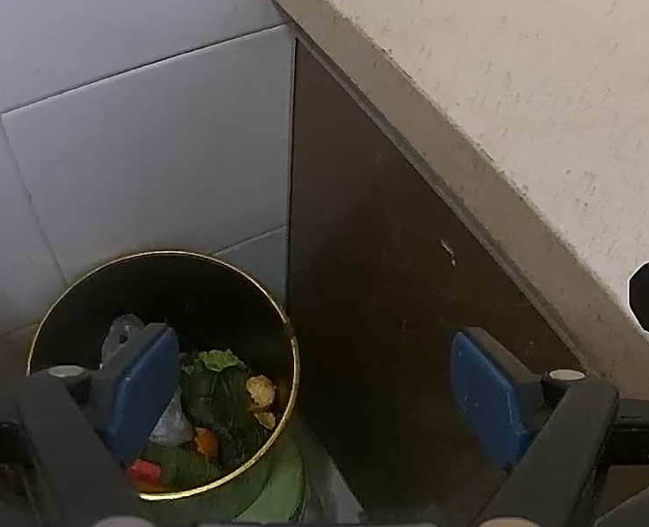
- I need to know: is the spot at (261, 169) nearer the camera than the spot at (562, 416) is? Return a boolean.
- false
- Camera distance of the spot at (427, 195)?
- The estimated depth of the spot at (427, 195) from the camera is 39.7 centimeters.
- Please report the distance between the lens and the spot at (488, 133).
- Relative to the camera, the spot at (488, 133) sits at a depth of 30.4 centimeters.
